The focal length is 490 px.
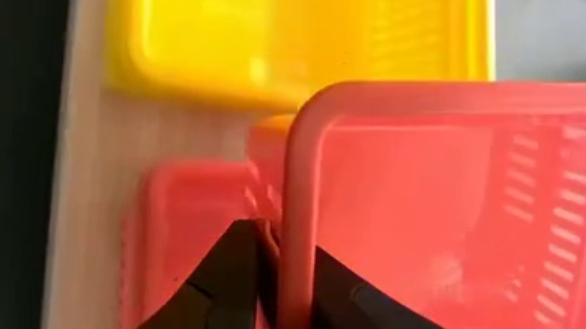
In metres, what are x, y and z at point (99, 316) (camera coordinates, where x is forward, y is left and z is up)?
(0.170, 0.070, -0.055)

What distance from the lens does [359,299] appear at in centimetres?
7.3

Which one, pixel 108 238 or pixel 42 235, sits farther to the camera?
pixel 42 235

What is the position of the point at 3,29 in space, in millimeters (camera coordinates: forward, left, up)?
(192, 121, 57)

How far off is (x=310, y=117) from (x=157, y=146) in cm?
12.6

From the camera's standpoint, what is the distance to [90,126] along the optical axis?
0.172 metres

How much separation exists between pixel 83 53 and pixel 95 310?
0.306ft

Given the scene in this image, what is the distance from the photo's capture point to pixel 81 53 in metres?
0.171

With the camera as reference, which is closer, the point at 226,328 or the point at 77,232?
the point at 226,328

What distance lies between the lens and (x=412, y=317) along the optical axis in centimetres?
6.9

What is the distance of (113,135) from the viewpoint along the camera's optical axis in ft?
0.579

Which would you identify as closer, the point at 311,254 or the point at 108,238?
the point at 311,254

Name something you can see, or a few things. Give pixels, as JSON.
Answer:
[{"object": "orange basket", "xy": [181, 242]}]

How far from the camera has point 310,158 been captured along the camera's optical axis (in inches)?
2.88

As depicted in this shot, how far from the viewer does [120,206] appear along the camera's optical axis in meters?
0.176

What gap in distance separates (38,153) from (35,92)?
0.027 metres

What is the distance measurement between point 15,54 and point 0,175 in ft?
0.169

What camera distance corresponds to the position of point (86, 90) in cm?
17.1
